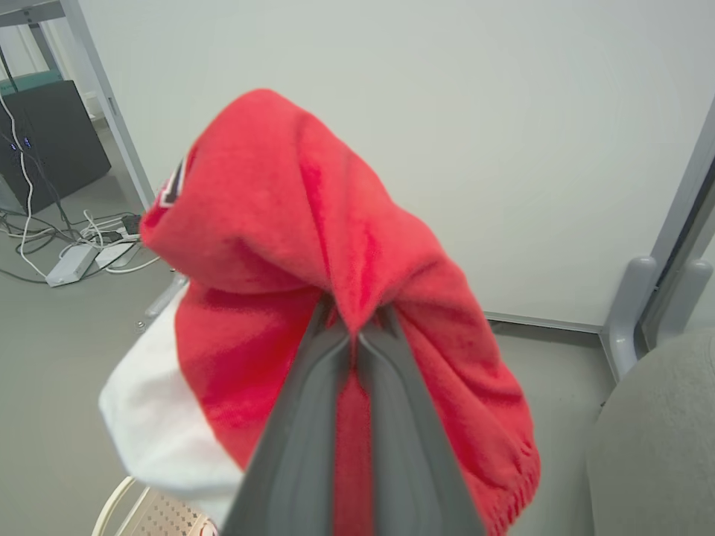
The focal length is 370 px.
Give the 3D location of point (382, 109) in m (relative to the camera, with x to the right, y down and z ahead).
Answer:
(0.037, -0.243, 0.554)

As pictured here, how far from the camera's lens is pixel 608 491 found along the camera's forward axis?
0.368 metres

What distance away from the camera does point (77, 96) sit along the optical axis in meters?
1.615

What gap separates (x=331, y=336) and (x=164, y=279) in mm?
1111

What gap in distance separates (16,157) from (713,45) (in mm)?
2017

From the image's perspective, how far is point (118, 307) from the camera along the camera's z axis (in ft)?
3.172

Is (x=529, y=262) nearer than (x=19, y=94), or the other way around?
(x=529, y=262)

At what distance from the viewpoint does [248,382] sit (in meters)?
0.096

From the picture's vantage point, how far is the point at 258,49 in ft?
1.818

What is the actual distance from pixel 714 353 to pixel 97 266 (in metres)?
1.403

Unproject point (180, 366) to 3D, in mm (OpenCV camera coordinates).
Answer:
(-45, 25, 93)

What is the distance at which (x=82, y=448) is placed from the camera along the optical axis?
644 millimetres

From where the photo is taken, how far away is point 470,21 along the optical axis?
45.7 centimetres

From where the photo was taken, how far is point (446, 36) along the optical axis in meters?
0.475

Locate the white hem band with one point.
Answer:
(172,422)

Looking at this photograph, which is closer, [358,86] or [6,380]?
[358,86]

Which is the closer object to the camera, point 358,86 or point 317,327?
point 317,327

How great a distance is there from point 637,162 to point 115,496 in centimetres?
78.6
